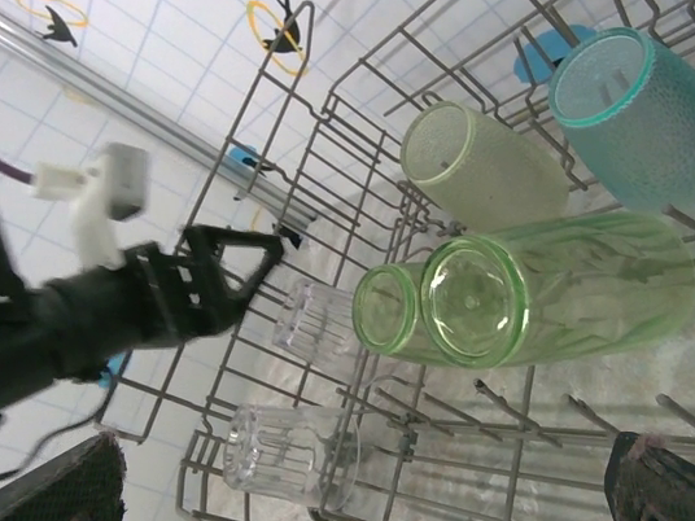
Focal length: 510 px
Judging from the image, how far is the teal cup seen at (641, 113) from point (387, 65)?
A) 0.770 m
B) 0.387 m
B)
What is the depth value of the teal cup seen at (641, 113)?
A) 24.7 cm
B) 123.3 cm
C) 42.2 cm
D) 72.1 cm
A)
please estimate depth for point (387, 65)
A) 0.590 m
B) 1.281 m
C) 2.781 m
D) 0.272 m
A)
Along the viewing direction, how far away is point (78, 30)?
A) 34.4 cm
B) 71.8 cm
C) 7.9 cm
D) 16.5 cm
B)
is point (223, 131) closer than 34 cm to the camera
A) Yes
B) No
B)
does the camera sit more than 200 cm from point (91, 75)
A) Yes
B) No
B)
